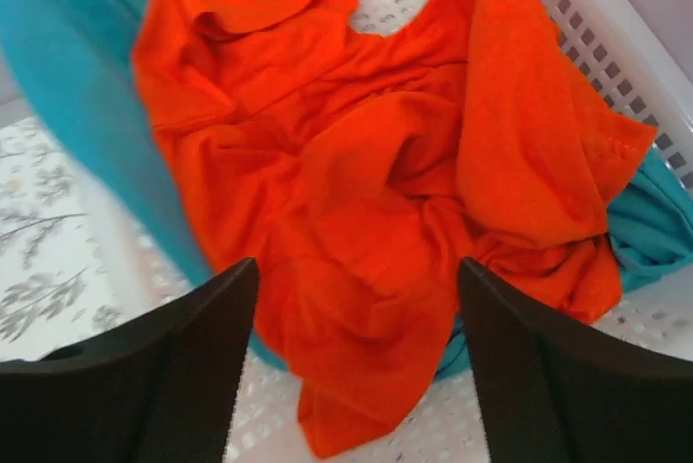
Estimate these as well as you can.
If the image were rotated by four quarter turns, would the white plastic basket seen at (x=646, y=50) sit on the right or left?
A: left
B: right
B
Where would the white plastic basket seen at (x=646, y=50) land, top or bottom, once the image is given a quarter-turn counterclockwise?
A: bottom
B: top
B
